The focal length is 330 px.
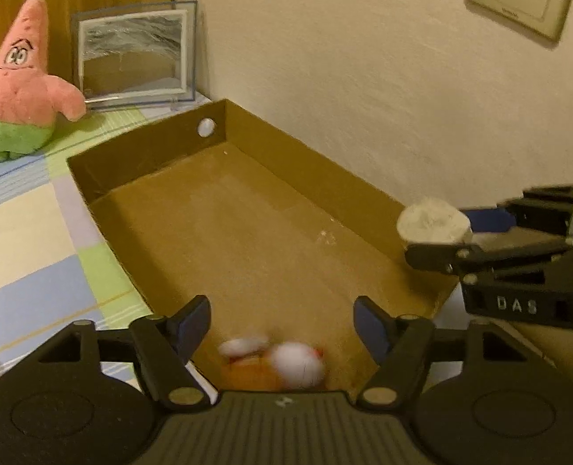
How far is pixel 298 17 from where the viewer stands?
1.056 feet

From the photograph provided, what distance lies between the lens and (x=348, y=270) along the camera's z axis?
304 mm

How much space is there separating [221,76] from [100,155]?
0.261 m

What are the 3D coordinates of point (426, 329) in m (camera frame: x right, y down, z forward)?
(0.043, 0.030, 0.091)

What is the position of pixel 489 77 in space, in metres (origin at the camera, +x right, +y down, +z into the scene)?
(0.165, -0.123, 0.209)

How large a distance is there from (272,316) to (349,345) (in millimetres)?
67

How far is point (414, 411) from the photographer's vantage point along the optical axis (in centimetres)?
5.5

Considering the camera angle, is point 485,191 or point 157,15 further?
point 157,15

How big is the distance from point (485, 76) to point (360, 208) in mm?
169

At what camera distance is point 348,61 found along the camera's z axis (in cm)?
30.6

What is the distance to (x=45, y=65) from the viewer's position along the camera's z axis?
0.355 meters

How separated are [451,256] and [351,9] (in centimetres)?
25.5

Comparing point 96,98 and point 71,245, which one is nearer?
point 71,245

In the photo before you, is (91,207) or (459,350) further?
(91,207)

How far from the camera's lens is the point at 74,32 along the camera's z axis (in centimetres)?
38.6

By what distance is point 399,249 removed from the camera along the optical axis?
0.296m

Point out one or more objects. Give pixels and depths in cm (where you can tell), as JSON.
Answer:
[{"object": "checked desk", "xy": [27, 228], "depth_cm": 29.0}, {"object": "blurred orange-and-white toy", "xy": [279, 363]}]

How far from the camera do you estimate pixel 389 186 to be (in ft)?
1.115
